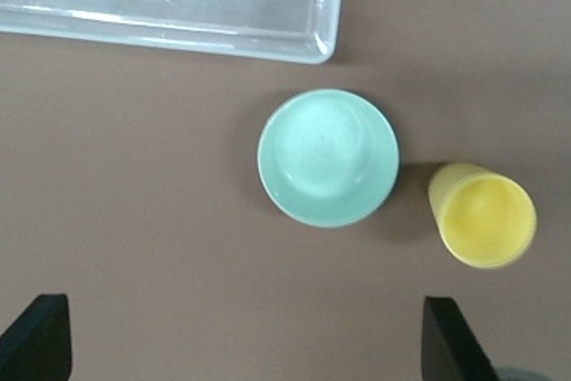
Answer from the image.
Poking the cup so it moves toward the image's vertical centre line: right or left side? Right.
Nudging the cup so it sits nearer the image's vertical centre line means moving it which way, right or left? Left.
